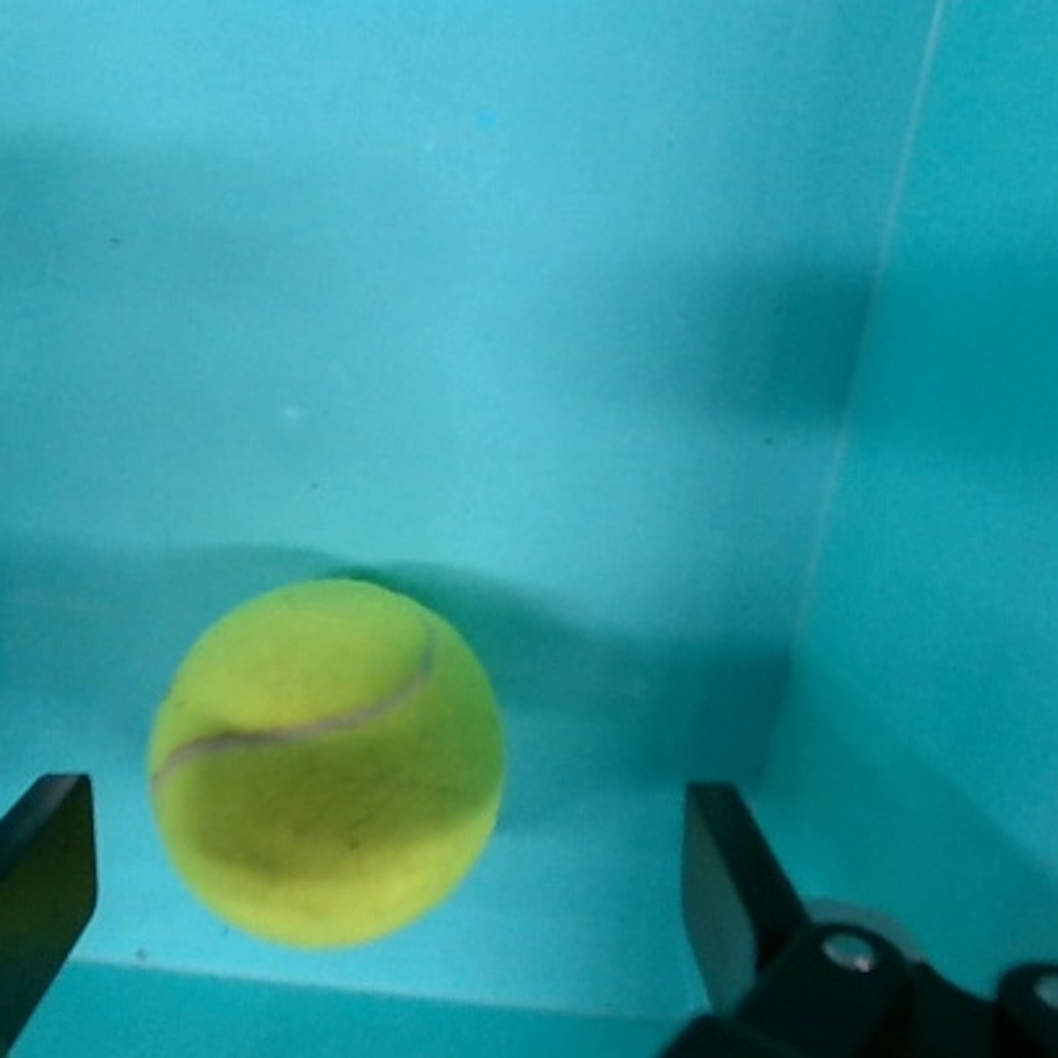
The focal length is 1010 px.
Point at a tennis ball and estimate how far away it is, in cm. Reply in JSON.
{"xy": [328, 734], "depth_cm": 16.6}
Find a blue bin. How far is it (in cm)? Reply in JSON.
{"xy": [708, 250], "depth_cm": 18.5}
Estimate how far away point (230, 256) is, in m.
0.188
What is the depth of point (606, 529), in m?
0.204
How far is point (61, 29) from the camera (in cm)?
17.6
